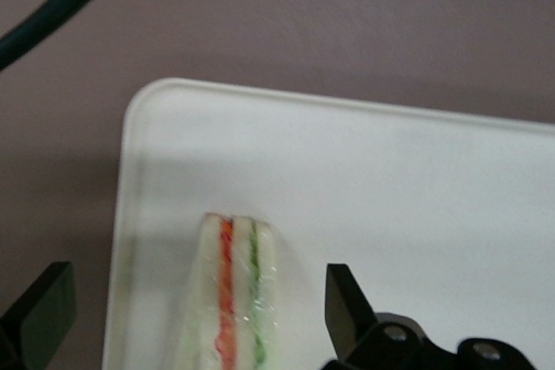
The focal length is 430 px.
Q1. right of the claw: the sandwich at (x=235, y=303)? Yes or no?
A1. yes

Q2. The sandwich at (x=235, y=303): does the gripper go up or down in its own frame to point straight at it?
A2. down

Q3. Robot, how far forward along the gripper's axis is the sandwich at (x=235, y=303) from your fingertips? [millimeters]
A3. 74

